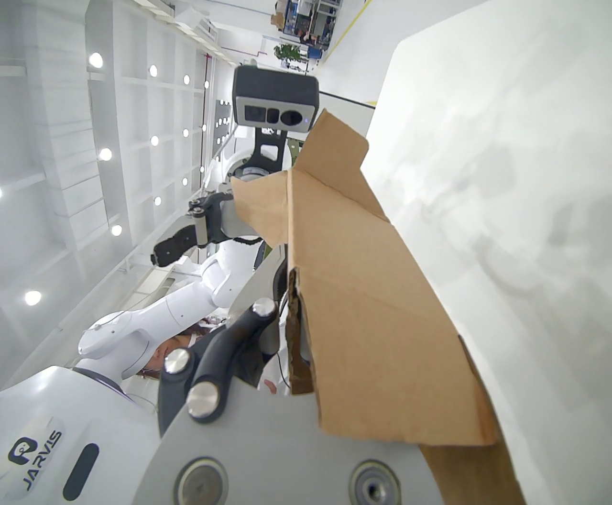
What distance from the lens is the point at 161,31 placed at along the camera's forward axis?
4.218 meters

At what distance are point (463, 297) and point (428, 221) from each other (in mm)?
103

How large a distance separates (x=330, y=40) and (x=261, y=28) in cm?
142.2

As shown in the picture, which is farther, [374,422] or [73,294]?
[73,294]

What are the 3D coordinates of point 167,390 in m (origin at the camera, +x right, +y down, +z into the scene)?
(-0.038, 0.043, 0.060)

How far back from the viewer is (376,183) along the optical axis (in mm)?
435

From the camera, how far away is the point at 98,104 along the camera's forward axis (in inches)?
149.36

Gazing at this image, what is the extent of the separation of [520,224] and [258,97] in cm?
22.2

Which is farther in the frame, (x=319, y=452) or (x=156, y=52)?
(x=156, y=52)

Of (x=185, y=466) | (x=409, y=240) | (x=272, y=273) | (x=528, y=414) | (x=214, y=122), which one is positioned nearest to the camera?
(x=185, y=466)

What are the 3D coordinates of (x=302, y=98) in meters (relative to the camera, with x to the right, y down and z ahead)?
(0.000, -0.102, 0.164)

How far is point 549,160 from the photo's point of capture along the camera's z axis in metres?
0.153

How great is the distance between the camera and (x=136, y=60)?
401.9 centimetres

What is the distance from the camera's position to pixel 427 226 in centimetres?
28.1

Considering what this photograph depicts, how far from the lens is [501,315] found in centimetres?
17.3

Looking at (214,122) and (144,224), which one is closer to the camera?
(144,224)

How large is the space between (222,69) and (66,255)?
5571mm

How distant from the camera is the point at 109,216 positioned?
175.07 inches

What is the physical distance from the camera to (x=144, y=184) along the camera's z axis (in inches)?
193.04

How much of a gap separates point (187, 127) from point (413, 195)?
272.63 inches

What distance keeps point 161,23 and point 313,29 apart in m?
3.021

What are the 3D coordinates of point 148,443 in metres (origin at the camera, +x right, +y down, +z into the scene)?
(-0.248, 0.331, 0.331)

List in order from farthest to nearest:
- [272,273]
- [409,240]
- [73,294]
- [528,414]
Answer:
[73,294]
[409,240]
[528,414]
[272,273]
